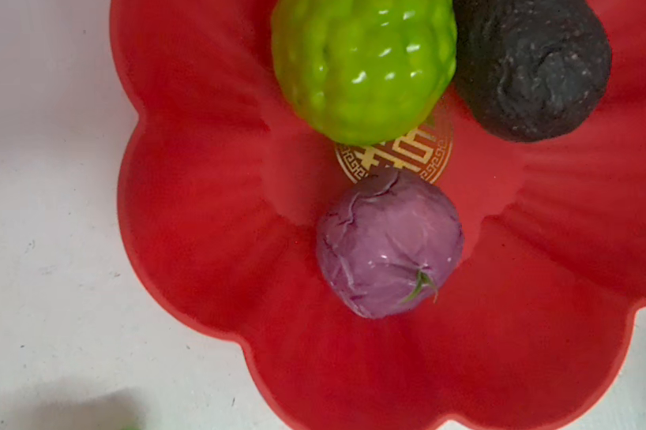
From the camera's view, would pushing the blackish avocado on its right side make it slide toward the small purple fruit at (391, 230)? yes
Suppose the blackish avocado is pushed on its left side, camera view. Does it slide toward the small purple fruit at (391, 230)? no
